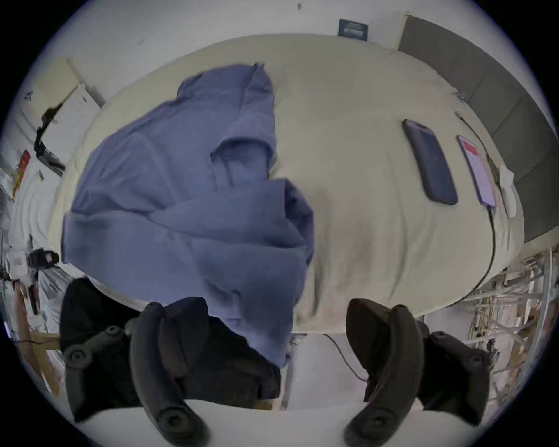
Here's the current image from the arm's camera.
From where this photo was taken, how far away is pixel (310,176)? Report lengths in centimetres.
17.2

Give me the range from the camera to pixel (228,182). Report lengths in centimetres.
17.1

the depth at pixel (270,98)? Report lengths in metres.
0.210

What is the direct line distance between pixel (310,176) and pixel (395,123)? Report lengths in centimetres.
19.0

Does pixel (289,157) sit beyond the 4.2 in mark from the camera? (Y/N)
Y.

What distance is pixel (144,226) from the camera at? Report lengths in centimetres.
19.8

